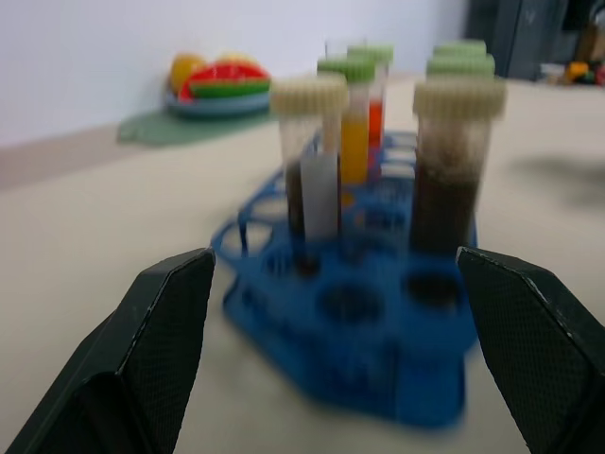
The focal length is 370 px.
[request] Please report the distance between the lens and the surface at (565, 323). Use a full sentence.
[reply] The camera sees the surface at (565, 323) at a depth of 6.2 cm.
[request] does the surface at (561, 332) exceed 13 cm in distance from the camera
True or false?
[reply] False.
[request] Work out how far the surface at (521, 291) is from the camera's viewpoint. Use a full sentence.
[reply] From the viewpoint of this photo, the surface at (521, 291) is 7.3 cm away.
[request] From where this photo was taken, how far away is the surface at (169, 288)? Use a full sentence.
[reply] The surface at (169, 288) sits 7.3 cm from the camera.
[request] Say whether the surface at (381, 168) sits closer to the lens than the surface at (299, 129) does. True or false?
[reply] False.
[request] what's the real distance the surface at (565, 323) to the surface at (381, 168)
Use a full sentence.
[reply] As the crow flies, the surface at (565, 323) to the surface at (381, 168) is 22.8 cm.
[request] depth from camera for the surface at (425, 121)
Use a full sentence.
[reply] The camera sees the surface at (425, 121) at a depth of 17.0 cm.
